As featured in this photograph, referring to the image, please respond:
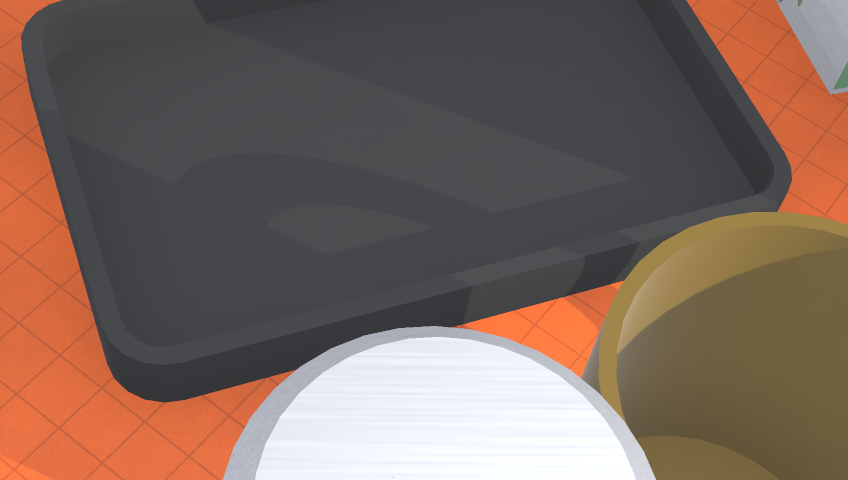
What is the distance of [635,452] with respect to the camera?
0.167 m

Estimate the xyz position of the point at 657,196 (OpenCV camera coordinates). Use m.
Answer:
(0.060, -0.011, 0.356)

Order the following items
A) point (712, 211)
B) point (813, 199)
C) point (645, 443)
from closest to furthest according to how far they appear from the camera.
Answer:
point (645, 443) → point (712, 211) → point (813, 199)

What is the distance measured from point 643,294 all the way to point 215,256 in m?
0.124

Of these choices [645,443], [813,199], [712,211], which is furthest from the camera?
[813,199]

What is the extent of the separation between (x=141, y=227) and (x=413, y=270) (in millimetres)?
66

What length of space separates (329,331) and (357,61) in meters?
0.092

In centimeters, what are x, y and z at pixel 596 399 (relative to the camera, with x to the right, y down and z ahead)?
(2.1, 2.0, 17.1)

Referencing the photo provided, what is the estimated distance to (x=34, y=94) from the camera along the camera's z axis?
33.7cm

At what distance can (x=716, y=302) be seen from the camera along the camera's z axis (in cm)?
26.8

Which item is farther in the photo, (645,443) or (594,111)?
(594,111)

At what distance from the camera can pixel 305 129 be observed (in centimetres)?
35.7

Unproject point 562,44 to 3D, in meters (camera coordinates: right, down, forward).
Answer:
(0.038, -0.054, 0.384)

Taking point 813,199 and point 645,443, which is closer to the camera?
point 645,443

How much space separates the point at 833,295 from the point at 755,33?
15.5 centimetres

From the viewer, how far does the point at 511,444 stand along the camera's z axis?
0.536ft

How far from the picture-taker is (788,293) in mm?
265

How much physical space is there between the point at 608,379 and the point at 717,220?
0.133 ft

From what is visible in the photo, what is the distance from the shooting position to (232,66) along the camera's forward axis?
366 millimetres

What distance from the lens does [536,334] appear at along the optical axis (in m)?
0.332

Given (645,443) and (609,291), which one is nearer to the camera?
(645,443)

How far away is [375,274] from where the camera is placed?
333 millimetres

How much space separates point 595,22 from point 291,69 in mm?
88
